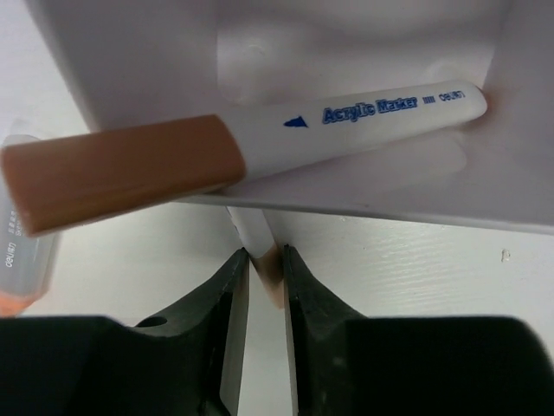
Which one's further back, the spot at column 121, row 268 or the spot at column 286, row 200? Format: JSON
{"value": "spot at column 121, row 268"}
Which one's further back, the spot at column 239, row 81 or the spot at column 433, row 379? Format: JSON
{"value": "spot at column 239, row 81"}
Which one's further back, the spot at column 493, row 154 or the spot at column 173, row 191? Format: JSON
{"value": "spot at column 493, row 154"}
Work out how far the spot at column 190, row 246 is from the camera's viewpoint. (in cm) Format: JSON
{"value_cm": 14.9}
how far apart the spot at column 433, row 379 and the spot at column 493, row 154
(in cm) Format: JSON
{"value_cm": 8.1}
How far from the spot at column 190, row 246 is the spot at column 286, row 200, in cm? Format: JSON
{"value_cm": 9.8}
Now find how far the spot at column 173, row 191 is from the spot at column 239, row 81. (in cm) Format: JSON
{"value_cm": 7.4}
